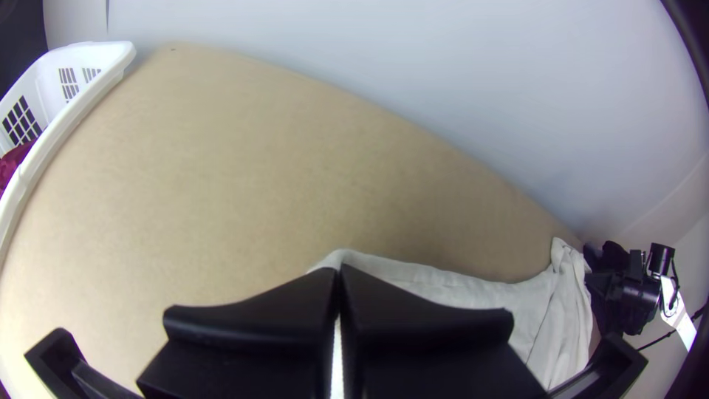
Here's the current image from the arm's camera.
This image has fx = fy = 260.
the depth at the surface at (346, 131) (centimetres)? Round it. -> 28 centimetres
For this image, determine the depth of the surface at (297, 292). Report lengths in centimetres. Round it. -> 6 centimetres
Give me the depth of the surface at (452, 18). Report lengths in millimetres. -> 289 millimetres
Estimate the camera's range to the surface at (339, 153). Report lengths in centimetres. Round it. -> 26 centimetres
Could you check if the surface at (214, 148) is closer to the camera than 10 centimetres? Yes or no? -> no
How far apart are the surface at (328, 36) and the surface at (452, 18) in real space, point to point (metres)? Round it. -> 0.21 metres
